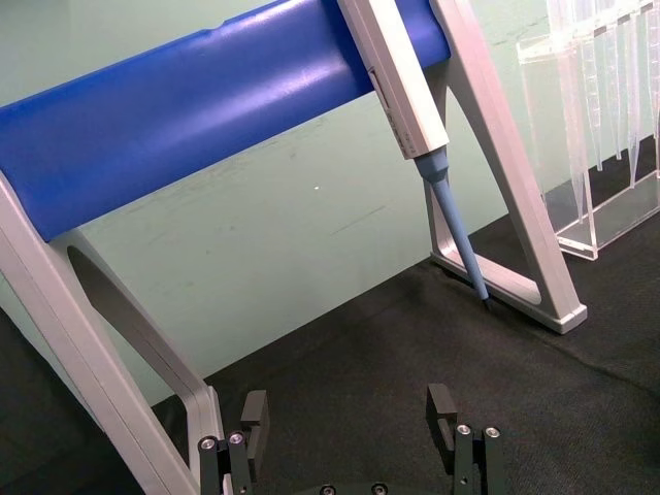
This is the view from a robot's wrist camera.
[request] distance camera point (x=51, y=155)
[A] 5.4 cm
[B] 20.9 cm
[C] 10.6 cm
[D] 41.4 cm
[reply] [B]
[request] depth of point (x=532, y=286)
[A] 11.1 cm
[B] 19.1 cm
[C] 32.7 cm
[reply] [C]
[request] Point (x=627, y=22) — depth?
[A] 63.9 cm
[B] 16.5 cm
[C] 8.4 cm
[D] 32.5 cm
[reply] [D]
